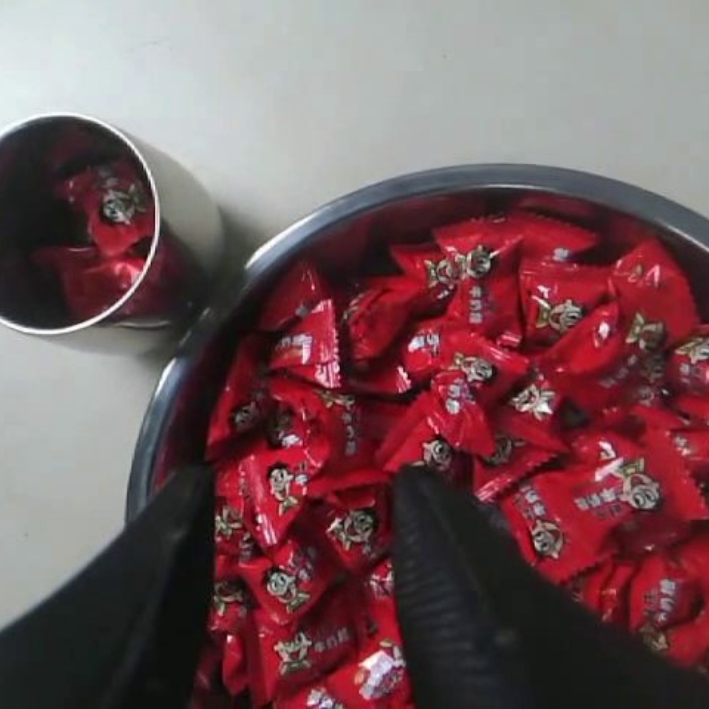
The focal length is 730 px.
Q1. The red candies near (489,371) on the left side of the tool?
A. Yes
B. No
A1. B. No

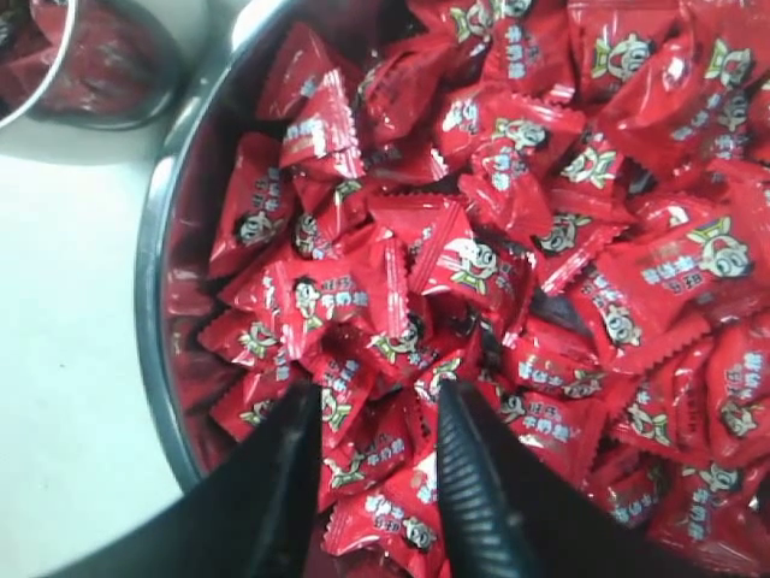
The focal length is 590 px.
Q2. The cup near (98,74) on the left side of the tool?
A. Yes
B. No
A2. A. Yes

